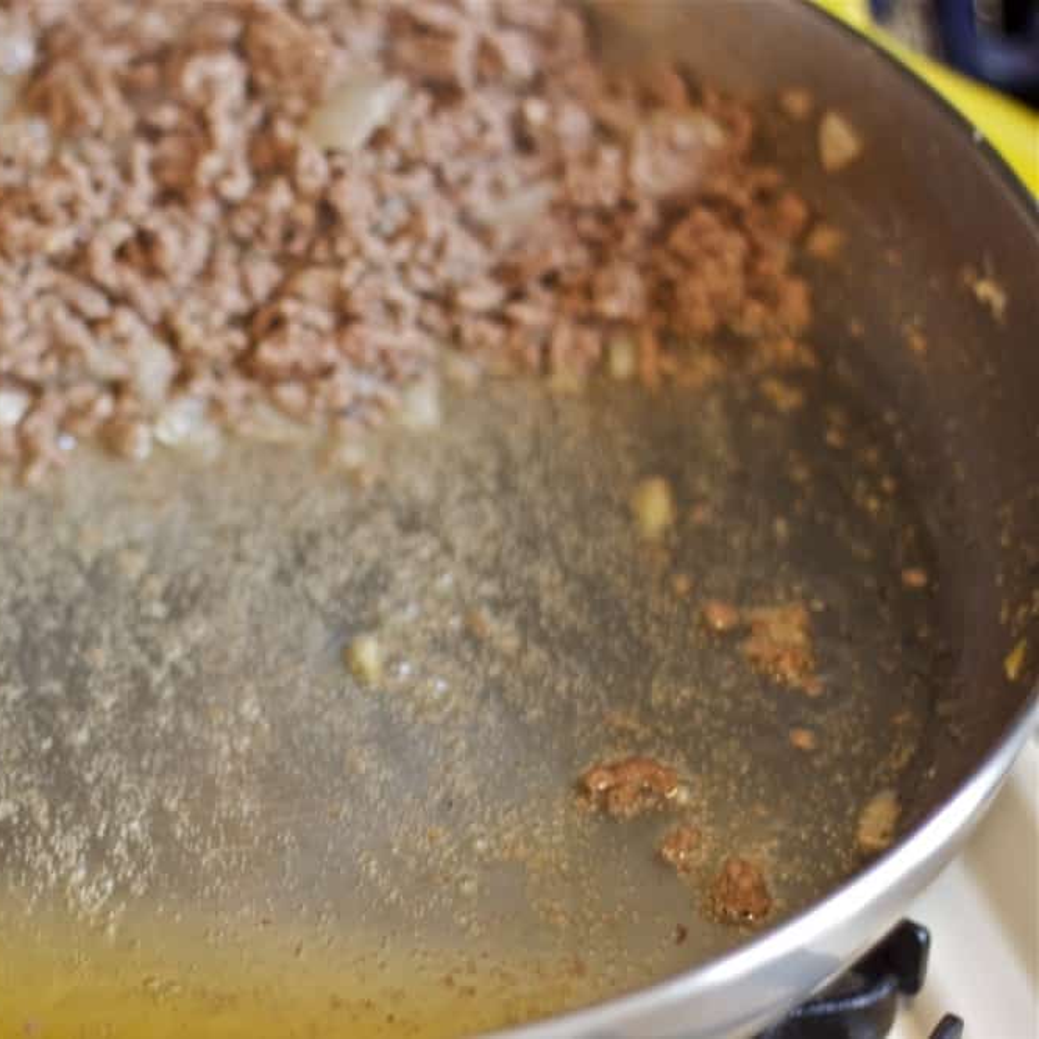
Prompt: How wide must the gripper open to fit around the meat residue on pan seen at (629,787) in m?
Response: Around 0.010 m

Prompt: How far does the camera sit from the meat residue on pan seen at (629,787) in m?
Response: Around 0.435 m

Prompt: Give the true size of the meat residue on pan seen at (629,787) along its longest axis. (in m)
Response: Around 0.016 m

